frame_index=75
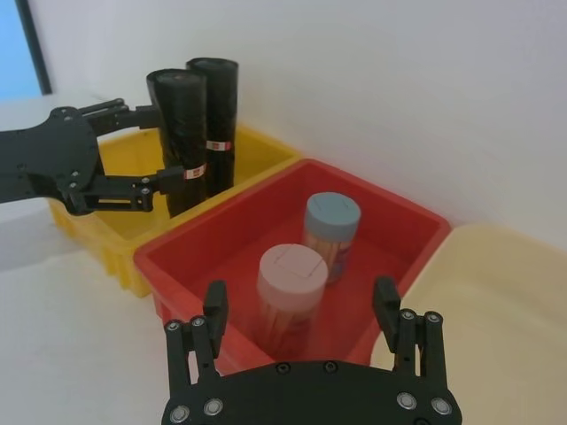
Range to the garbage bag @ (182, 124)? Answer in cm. 31.2 cm
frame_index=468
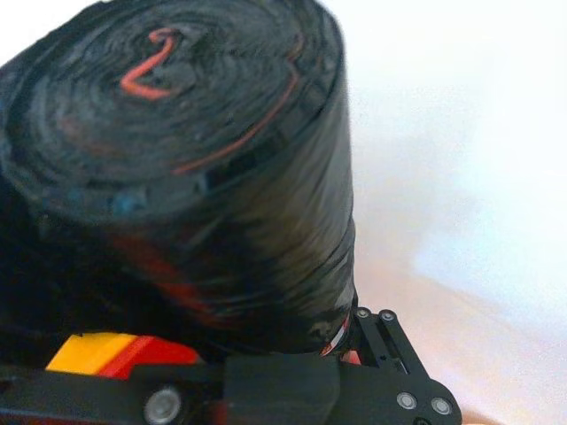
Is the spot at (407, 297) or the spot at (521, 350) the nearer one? the spot at (521, 350)
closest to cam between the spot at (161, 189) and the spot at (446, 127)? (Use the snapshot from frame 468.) the spot at (161, 189)
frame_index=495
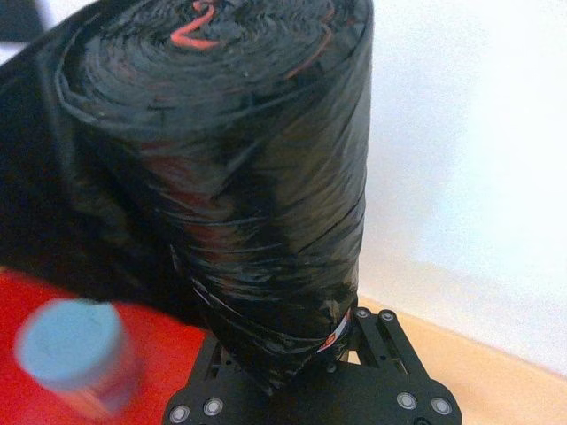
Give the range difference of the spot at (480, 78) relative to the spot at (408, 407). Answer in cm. 2.5 cm
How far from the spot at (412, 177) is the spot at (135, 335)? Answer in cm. 22.8 cm
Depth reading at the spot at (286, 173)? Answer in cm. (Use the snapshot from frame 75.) 37.9 cm
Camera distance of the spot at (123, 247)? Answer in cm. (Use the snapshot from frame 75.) 26.5 cm
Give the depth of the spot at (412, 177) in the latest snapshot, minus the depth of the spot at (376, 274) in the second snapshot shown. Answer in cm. -3.9 cm
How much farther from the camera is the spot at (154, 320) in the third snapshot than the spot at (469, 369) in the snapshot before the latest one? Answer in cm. 8.3 cm
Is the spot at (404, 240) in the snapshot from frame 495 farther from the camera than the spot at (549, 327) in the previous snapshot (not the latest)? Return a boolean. true
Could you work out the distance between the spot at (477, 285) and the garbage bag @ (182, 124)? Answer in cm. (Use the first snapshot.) 32.4 cm
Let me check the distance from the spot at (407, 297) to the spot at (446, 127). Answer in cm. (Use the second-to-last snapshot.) 9.7 cm
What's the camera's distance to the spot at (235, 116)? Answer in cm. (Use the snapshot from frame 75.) 38.9 cm
